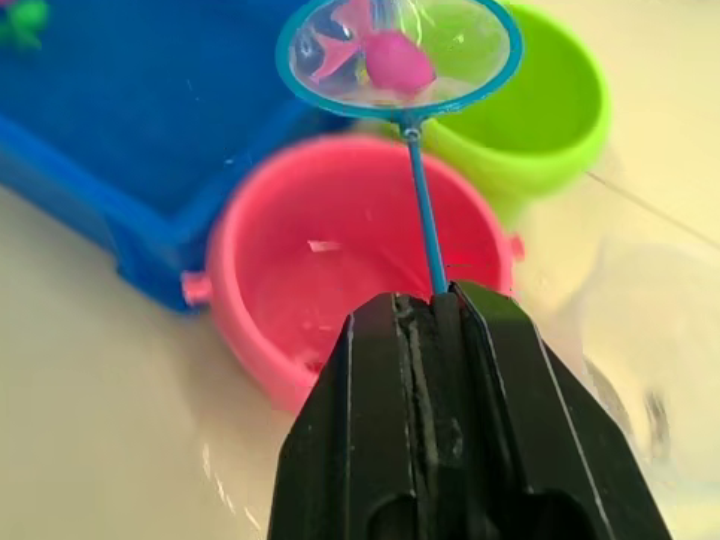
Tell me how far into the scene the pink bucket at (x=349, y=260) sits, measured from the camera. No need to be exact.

0.28 m

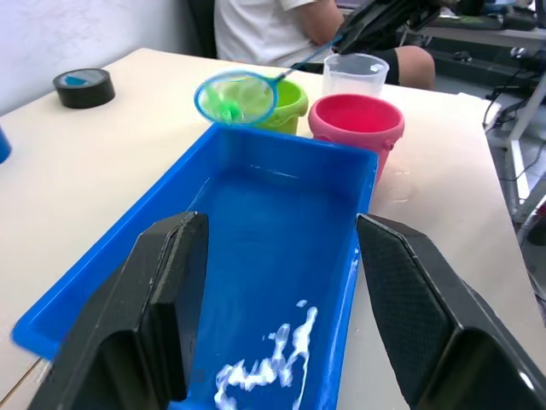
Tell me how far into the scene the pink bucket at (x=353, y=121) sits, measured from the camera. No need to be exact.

0.40 m

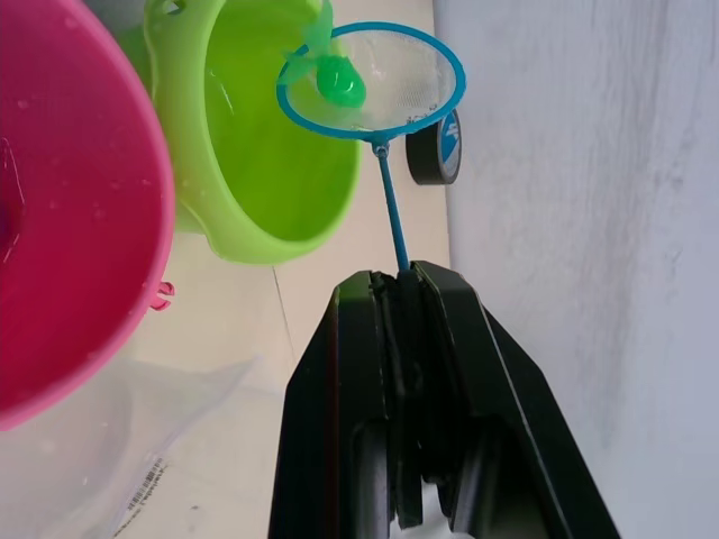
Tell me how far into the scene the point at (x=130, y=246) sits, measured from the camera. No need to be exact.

0.13 m

